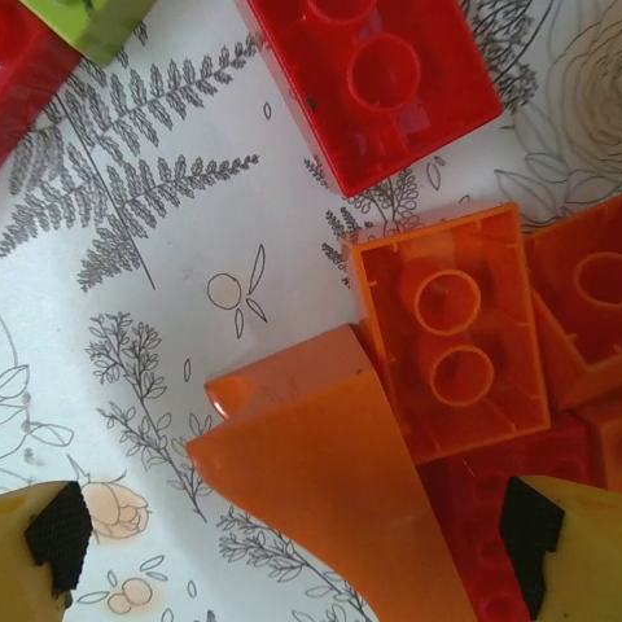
How far are the pincers' tips from the orange two-stud brick at (455, 337)?
(a) 0.09 m (b) 0.04 m
-> (b) 0.04 m
How far are the pincers' tips from the orange wedge at (306, 447)? Roughly is fine.
-> 0.01 m
distance camera the orange sloped brick at (312, 507)
(a) 0.06 m (b) 0.17 m (c) 0.03 m (d) 0.10 m
-> (d) 0.10 m
